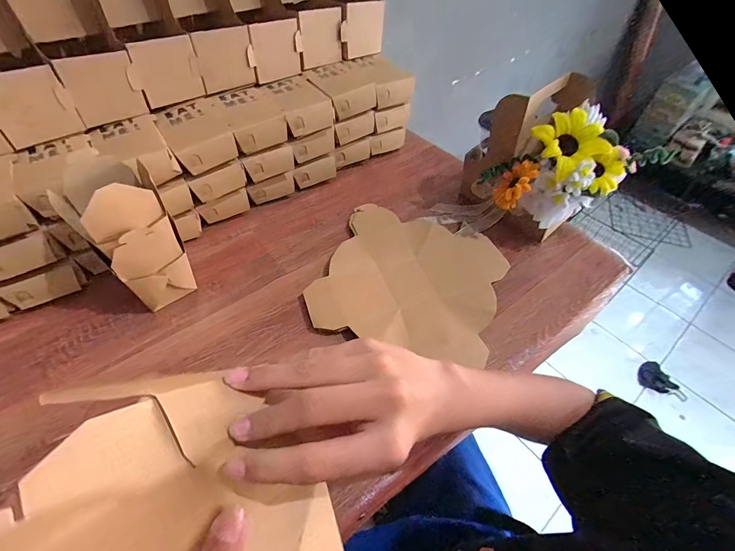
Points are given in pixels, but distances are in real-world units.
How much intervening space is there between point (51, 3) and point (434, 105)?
1.29 m

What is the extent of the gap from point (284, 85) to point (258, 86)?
46 mm

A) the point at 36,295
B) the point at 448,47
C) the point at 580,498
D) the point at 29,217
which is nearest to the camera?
the point at 580,498

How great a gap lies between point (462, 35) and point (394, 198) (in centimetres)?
92.0

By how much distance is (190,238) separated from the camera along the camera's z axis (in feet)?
2.02

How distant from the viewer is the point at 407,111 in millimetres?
758

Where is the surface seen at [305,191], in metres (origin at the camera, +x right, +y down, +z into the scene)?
(-0.124, -0.168, 0.721)

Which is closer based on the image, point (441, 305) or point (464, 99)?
point (441, 305)

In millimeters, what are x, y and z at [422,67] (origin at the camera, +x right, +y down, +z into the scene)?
(226, -858, 1489)

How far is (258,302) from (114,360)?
198 millimetres

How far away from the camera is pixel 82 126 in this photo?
21.03 inches

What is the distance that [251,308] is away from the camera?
539mm

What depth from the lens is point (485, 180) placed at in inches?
24.02

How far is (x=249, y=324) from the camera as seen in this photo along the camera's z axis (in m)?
0.52

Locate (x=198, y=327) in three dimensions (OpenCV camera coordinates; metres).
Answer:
(-0.242, 0.074, 0.516)

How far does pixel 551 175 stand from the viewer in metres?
0.51

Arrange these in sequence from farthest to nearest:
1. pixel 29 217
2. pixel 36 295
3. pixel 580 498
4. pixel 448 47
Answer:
1. pixel 448 47
2. pixel 36 295
3. pixel 29 217
4. pixel 580 498

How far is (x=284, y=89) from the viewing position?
2.149 ft

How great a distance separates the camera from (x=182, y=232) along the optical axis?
1.976 ft

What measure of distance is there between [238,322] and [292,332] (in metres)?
0.08

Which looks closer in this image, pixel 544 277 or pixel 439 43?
pixel 544 277

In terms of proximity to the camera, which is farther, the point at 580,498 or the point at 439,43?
the point at 439,43

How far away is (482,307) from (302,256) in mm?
293
